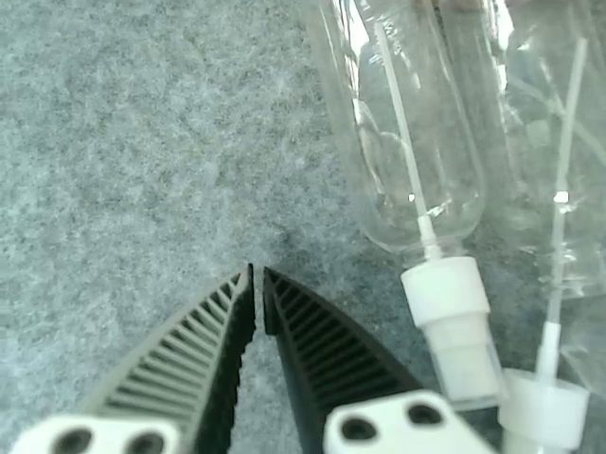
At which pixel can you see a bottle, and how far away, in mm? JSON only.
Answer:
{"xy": [406, 123], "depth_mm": 151}

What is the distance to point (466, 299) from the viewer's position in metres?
0.124

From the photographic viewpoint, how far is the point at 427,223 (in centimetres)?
14.2

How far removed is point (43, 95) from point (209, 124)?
0.072m

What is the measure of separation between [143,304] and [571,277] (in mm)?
149

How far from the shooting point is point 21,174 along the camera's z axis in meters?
0.172

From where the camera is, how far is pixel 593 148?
0.145m

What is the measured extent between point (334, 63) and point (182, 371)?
0.407ft

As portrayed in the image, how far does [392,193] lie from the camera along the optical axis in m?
0.151

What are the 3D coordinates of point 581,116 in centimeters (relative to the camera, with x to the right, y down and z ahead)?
(9.5, -4.0, 14.6)

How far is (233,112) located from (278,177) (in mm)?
33

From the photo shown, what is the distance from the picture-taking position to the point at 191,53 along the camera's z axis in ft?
0.567

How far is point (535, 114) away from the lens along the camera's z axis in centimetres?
14.9

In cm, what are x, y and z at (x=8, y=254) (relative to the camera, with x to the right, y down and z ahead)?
(-11.4, 0.8, 16.6)

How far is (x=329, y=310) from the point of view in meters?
0.113
